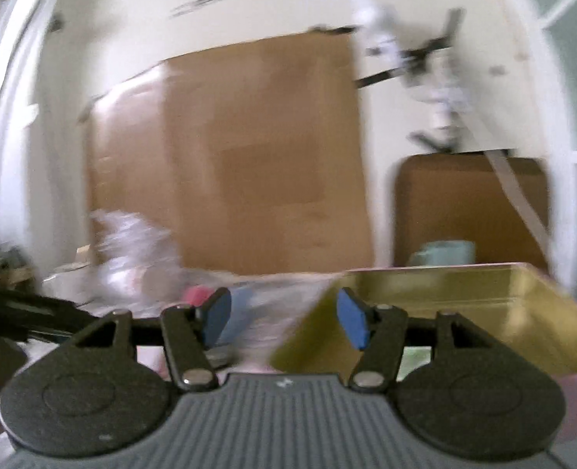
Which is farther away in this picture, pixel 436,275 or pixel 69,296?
Pixel 69,296.
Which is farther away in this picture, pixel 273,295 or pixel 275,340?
Pixel 273,295.
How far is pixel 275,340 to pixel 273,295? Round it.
7 inches.
